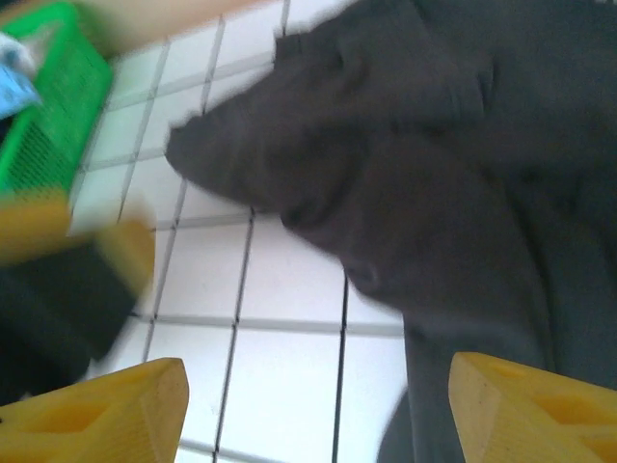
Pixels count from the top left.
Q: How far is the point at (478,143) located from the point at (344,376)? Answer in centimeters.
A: 19.7 cm
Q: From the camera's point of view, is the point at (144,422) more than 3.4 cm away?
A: Yes
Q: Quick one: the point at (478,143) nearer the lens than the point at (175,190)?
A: Yes
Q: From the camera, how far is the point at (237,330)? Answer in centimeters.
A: 32.8 cm
